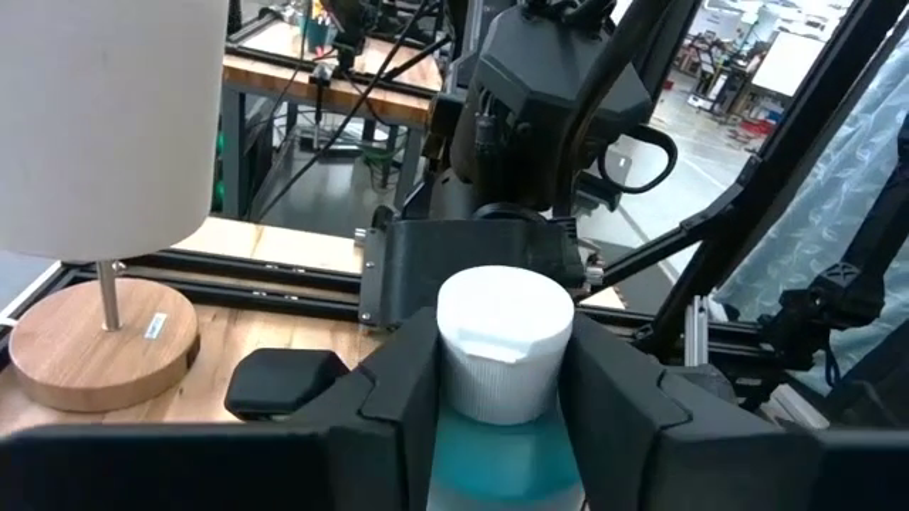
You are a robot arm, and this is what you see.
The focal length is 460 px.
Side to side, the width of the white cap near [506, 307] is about 24 millimeters.
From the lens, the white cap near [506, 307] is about 93 millimeters away.
